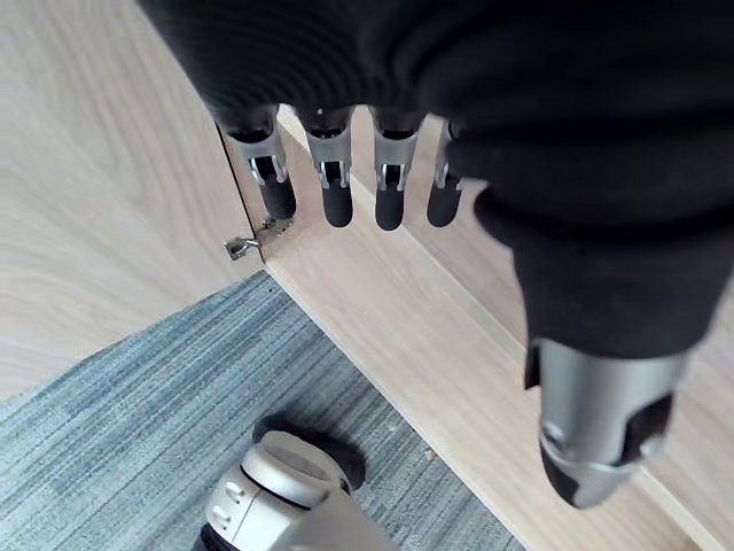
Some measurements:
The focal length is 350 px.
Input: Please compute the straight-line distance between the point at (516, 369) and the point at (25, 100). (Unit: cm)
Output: Approximately 62.4cm
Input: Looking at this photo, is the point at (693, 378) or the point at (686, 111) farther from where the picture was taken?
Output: The point at (693, 378)
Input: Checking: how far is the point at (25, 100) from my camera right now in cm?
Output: Approximately 18.5cm
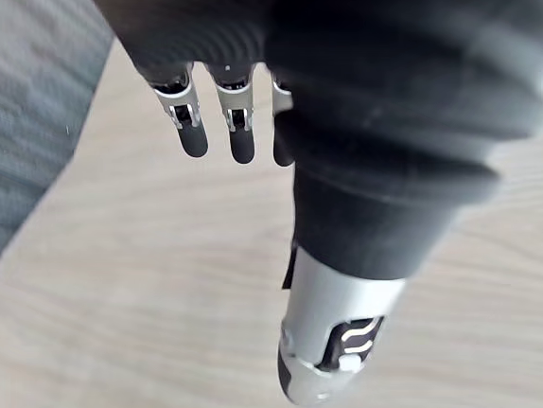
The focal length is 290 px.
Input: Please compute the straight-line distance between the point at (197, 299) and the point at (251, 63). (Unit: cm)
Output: Approximately 34.3cm
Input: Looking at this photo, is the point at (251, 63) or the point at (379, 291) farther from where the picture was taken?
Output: The point at (379, 291)
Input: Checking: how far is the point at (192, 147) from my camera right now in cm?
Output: Approximately 19.3cm
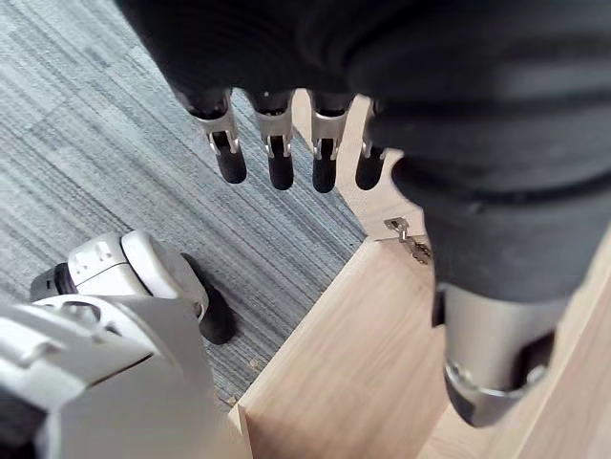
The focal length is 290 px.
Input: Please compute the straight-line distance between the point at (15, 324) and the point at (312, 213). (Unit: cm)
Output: Approximately 52.0cm
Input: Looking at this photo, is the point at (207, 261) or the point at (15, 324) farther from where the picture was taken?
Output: The point at (207, 261)
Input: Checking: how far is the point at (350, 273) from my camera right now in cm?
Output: Approximately 59.3cm
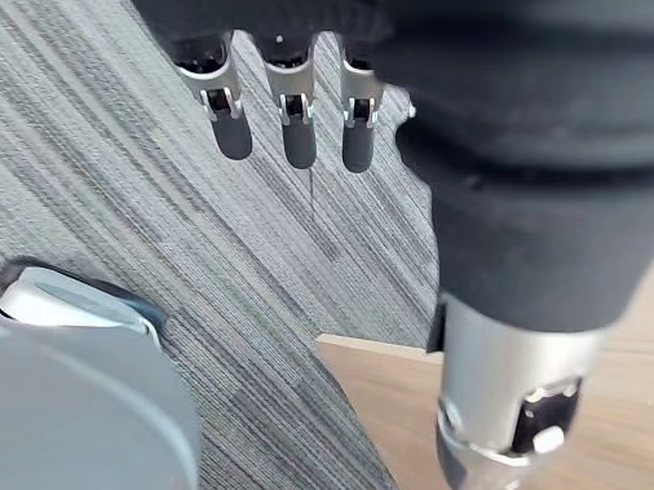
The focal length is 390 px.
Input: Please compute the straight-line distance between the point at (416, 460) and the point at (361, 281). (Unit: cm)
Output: Approximately 30.7cm
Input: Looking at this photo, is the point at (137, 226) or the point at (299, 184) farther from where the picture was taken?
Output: The point at (299, 184)
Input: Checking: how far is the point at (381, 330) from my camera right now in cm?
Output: Approximately 75.1cm
